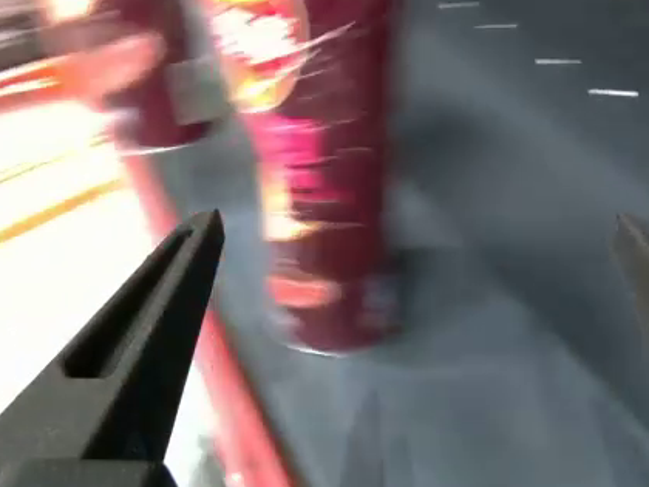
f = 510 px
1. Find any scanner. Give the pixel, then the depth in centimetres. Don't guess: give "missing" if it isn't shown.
missing
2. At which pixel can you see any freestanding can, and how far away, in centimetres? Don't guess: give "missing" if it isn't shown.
(332, 149), 17.8 centimeters
